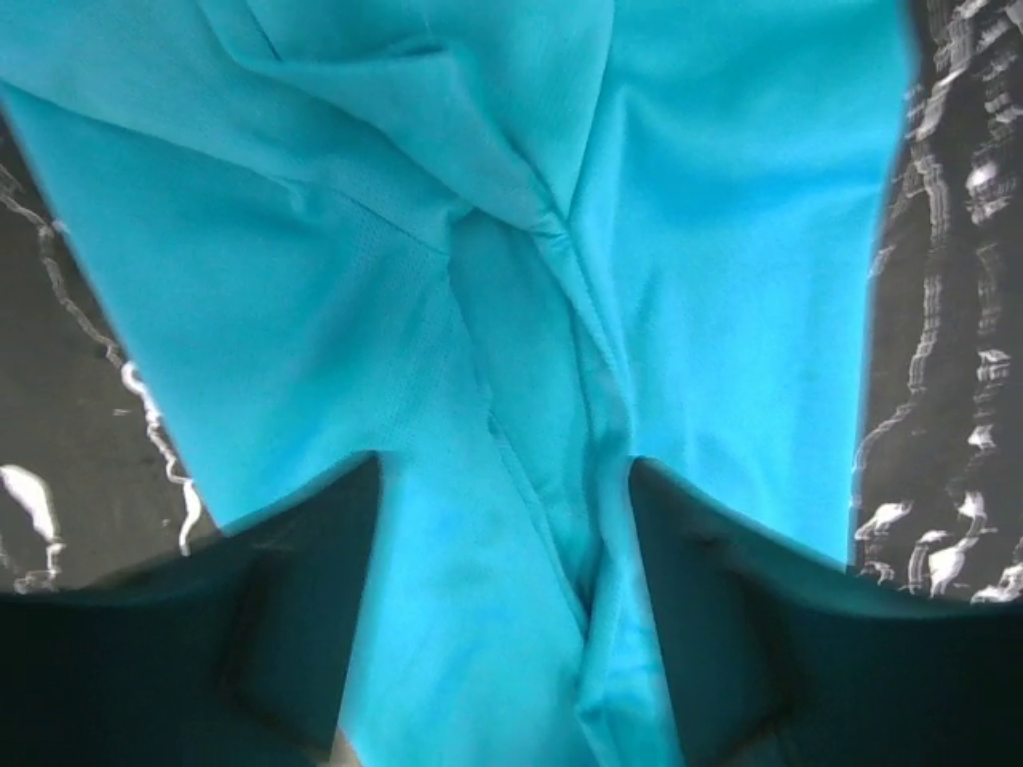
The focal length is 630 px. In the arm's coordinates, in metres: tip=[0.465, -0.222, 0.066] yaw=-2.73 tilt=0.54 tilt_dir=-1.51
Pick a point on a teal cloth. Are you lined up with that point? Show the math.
Teal cloth: at (520, 246)
Going straight down, the gripper lands at: (474, 394)
Offset right in the image ≈ 0.013 m
Offset up in the image ≈ 0.045 m
Image right, in the arm's axes = (cos(yaw), sin(yaw)) = (cos(-2.73), sin(-2.73)) = (-0.916, -0.400)
Image up, in the arm's axes = (-sin(yaw), cos(yaw)) = (0.400, -0.916)
Move = offset right × image right + offset up × image up = 0.013 × (-0.916, -0.400) + 0.045 × (0.400, -0.916) = (0.006, -0.046) m
New position = tip + move = (0.465, -0.222) + (0.006, -0.046) = (0.471, -0.268) m
Length of the move = √(0.006² + (-0.046)²) = 0.046 m
Lined up (within 0.02 m)? 0.046 ≥ 0.02, so no
